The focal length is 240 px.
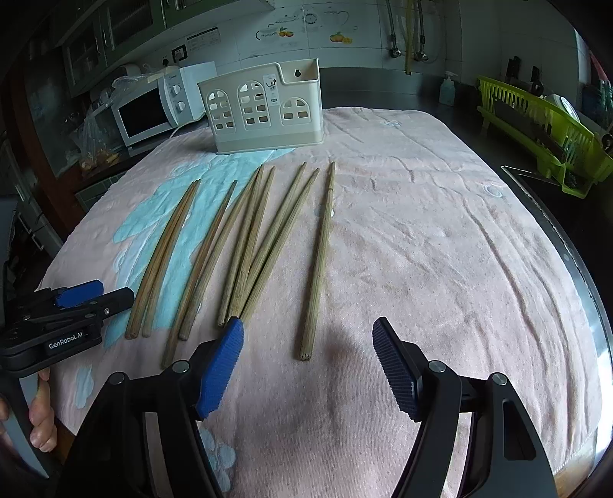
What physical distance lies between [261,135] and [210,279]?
26.6 cm

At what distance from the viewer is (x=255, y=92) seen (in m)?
0.282

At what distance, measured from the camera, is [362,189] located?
9.58 inches

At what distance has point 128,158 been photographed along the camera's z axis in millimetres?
668

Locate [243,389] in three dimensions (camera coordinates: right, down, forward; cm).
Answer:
(-3.8, 7.8, 12.5)

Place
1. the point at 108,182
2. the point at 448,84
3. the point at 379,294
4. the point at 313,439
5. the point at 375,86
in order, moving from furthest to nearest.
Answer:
the point at 375,86
the point at 108,182
the point at 448,84
the point at 379,294
the point at 313,439

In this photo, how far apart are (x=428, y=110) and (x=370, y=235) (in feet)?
2.351

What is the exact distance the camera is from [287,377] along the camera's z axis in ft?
0.419

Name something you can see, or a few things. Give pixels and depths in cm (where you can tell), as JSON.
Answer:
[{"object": "holder", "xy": [264, 111], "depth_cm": 30.6}, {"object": "green dish rack", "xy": [544, 126]}]

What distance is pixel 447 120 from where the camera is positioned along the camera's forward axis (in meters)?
0.499

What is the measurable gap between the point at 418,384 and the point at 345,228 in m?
0.156

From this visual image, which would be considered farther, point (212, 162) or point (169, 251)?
point (212, 162)

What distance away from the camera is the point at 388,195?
23.1 centimetres

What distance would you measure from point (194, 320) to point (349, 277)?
0.395 ft

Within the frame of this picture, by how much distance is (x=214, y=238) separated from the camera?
0.219m

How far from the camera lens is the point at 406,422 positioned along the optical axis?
9.9cm

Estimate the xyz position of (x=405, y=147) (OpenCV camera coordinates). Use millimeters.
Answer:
(156, -176, 314)

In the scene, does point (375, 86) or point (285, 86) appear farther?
point (375, 86)
